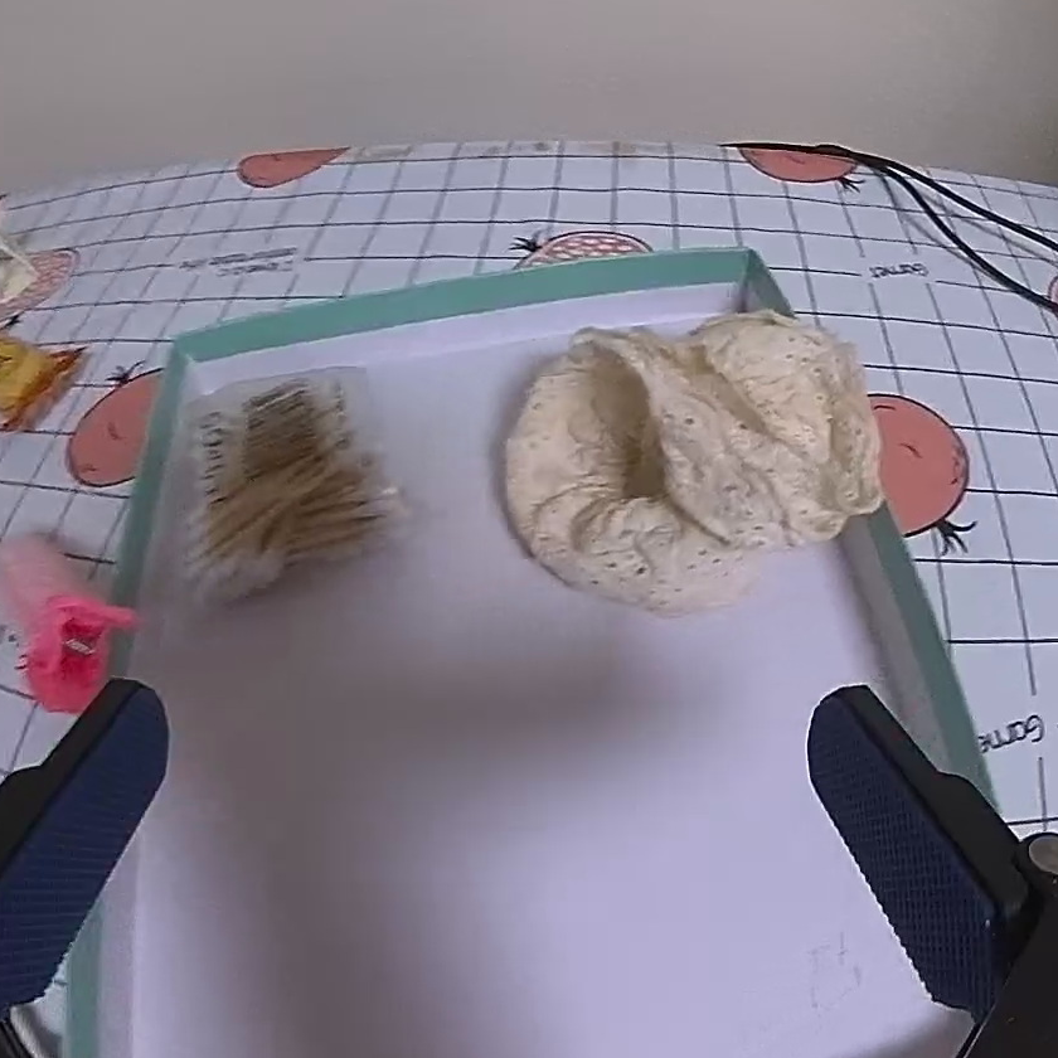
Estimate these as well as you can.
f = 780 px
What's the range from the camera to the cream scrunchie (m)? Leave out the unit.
0.214
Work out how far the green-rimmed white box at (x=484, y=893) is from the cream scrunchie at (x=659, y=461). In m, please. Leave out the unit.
0.127
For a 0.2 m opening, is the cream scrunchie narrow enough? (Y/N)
Y
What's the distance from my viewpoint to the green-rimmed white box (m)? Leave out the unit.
0.178
